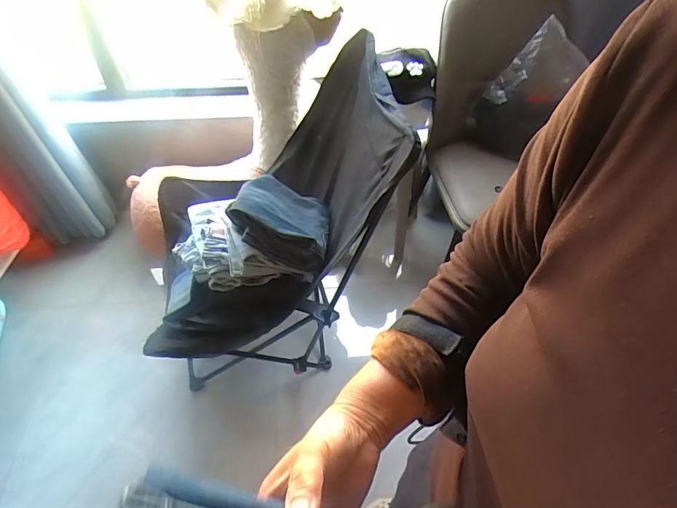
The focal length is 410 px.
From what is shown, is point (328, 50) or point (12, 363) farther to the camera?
point (12, 363)

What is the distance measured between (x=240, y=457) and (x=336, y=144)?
1.046 metres

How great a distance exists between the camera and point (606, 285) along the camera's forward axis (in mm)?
196

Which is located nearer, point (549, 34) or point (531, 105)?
point (549, 34)

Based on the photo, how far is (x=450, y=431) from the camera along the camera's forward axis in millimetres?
356

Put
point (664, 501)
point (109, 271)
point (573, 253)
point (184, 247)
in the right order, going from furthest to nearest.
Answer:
point (109, 271), point (184, 247), point (573, 253), point (664, 501)

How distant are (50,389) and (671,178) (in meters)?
1.578

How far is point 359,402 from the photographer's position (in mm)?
330

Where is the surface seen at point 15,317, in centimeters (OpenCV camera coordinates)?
(-101.4, 20.0, 128.8)

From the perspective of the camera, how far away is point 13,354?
1249 mm

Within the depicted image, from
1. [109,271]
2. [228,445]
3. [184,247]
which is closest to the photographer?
[184,247]

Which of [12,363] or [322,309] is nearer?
[322,309]

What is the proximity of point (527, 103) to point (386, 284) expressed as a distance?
736mm

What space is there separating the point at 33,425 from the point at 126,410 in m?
0.256

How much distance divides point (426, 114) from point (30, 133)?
1.210 m

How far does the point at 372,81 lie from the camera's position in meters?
0.827

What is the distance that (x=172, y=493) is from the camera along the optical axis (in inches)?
9.87

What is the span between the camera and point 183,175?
1444 millimetres

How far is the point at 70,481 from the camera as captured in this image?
1258 mm

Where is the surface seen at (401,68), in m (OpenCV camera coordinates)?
(0.163, -0.480, 1.059)

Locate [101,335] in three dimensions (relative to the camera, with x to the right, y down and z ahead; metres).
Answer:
(-0.819, 0.283, 1.416)

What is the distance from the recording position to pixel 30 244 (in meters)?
1.451

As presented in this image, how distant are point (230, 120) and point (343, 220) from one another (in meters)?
0.646
